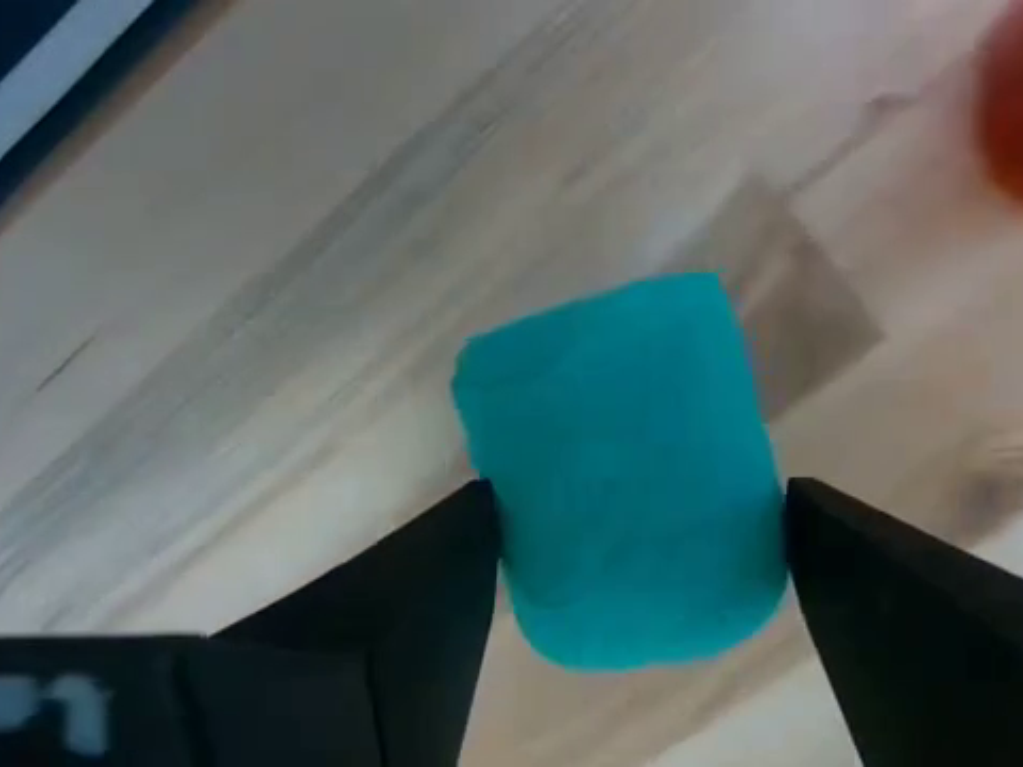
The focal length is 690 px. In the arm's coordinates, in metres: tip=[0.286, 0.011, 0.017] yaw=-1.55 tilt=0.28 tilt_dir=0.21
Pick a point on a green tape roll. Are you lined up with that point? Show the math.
Green tape roll: at (625, 501)
Spot straight below the gripper: (650, 510)
Error right in the picture ≈ -0.004 m
Error up in the picture ≈ 0.003 m
Picture right, in the arm's axes = (cos(yaw), sin(yaw)) = (cos(-1.55), sin(-1.55)) = (0.021, -1.000)
Picture up, in the arm's axes = (-sin(yaw), cos(yaw)) = (1.000, 0.021)
Move = error right * picture right + error up * picture up = -0.004 * (0.021, -1.000) + 0.003 * (1.000, 0.021) = (0.003, 0.004) m
New position = tip + move = (0.286, 0.011) + (0.003, 0.004) = (0.289, 0.015) m
Length of the move = sqrt(0.003^2 + 0.004^2) = 0.005 m
Lined up (within 0.02 m)? 0.005 < 0.02, so yes
